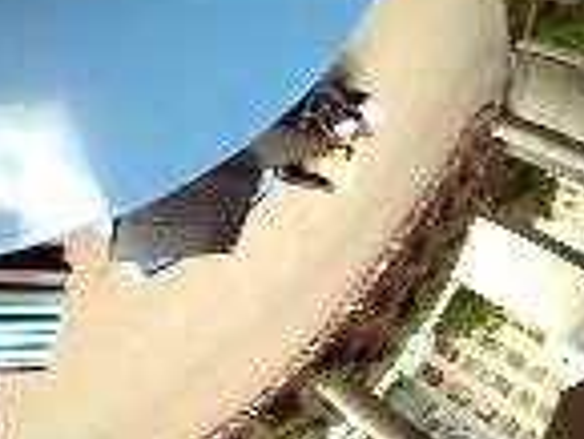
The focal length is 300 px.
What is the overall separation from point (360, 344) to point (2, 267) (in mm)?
5274

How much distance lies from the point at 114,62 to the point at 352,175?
139.8 centimetres

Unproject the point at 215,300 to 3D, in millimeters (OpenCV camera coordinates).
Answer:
(-425, 487, 1802)

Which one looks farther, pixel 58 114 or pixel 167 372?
pixel 167 372

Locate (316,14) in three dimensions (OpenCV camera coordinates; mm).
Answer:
(36, -192, 257)

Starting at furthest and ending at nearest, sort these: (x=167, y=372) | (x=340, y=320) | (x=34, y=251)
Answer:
1. (x=340, y=320)
2. (x=167, y=372)
3. (x=34, y=251)

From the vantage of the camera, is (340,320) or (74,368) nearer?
(74,368)

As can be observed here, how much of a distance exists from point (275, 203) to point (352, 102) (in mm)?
668

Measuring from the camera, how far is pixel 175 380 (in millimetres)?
2088

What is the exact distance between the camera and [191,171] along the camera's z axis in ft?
0.786

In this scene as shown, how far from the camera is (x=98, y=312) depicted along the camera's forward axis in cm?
117.9

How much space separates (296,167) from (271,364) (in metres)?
2.932

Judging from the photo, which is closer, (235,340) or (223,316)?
(223,316)

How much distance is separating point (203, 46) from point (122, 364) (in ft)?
6.151

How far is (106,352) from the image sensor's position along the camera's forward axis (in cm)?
137.3

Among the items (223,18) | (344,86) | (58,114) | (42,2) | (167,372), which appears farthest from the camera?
(167,372)

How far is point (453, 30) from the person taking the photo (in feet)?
9.522

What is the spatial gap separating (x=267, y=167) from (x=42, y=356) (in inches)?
24.18

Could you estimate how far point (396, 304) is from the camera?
5.114 m

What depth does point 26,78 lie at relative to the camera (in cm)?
10.7

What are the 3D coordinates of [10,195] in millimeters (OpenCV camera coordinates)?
(-170, -3, 135)

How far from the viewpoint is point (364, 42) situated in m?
1.633

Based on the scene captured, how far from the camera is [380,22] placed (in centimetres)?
168.4
